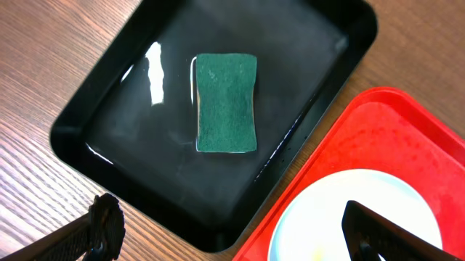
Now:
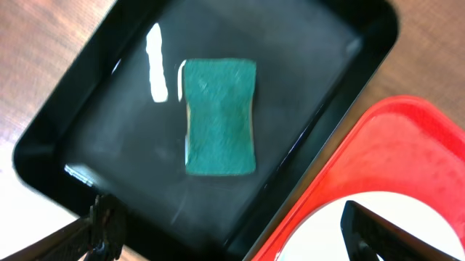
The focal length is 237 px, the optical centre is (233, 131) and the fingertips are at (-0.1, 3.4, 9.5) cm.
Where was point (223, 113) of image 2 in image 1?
[229, 99]
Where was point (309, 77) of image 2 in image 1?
[302, 70]
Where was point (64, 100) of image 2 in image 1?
[92, 88]
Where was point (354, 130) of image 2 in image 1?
[342, 117]
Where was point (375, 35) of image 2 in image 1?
[358, 34]
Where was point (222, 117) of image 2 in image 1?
[229, 102]
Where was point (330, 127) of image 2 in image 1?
[321, 113]
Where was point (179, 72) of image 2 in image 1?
[191, 65]
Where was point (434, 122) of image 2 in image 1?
[412, 110]
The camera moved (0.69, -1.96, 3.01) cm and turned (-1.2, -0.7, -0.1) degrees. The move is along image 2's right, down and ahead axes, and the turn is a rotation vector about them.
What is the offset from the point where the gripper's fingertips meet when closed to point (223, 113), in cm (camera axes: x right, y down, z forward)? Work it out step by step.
In image 1: (229, 99)
Lens distortion: small
Corrected for the turn = (229, 99) rotated by (1.2, 0.7, 0.1) degrees = (232, 94)
Shift in y = 94 - 113 = -19 px
Pixels from centre = 94 - 131 = -37 px
Depth = (focal length * move down - pixels from centre * move ahead) / shift = (237 * (-1.96) - (-37) * 3.01) / (-19) = (-464.52 - (-111.37)) / (-19) = -353.15 / (-19) = 18.6 cm
Right of the camera = (x - centre x) * depth / focal length = (223 - 233) * 18.6 / 237 = -0.8 cm
Down from the camera = (y - centre y) * depth / focal length = (113 - 131) * 18.6 / 237 = -1.4 cm
Offset = (right, down, depth) - fingertips = (-0.8, -1.4, 18.6) - (-0.1, 3.4, 9.5) = (-0.7, -4.8, 9.1) cm
Would the fingertips close on that exact spot? no
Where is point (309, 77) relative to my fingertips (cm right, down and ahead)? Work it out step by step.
In image 1: (302, 70)
Lens distortion: small
Corrected for the turn = (302, 70) rotated by (1.2, 0.7, 0.1) degrees = (306, 65)
Shift in y = 65 - 77 = -12 px
Pixels from centre = 65 - 131 = -66 px
Depth = (focal length * move down - pixels from centre * move ahead) / shift = (237 * (-1.96) - (-66) * 3.01) / (-12) = (-464.52 - (-198.66)) / (-12) = -265.86 / (-12) = 22.2 cm
Right of the camera = (x - centre x) * depth / focal length = (309 - 233) * 22.2 / 237 = 7.1 cm
Down from the camera = (y - centre y) * depth / focal length = (77 - 131) * 22.2 / 237 = -5.1 cm
Offset = (right, down, depth) - fingertips = (7.1, -5.1, 22.2) - (-0.1, 3.4, 9.5) = (7.2, -8.5, 12.7) cm
Would the fingertips close on that exact spot? no
